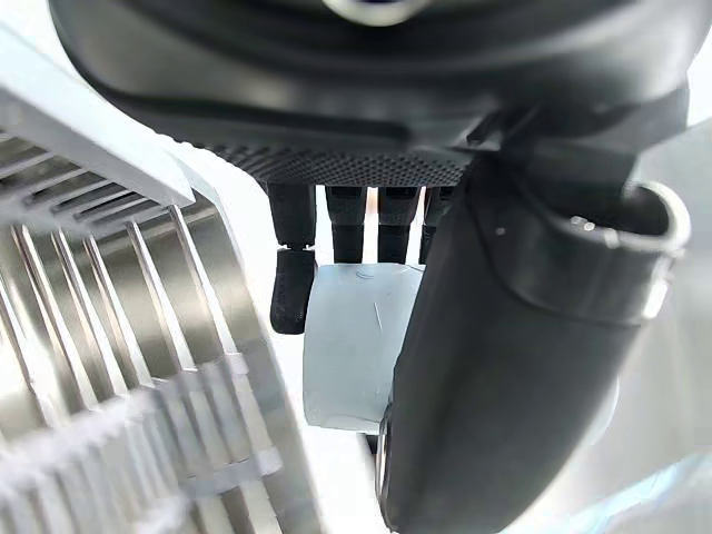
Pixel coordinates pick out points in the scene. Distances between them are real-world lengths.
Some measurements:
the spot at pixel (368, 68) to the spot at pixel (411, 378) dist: 2 inches
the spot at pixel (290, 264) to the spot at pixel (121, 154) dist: 5 inches
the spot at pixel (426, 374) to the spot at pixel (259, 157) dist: 2 inches
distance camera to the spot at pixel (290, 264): 5 inches
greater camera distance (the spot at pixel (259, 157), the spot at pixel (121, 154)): The spot at pixel (121, 154)
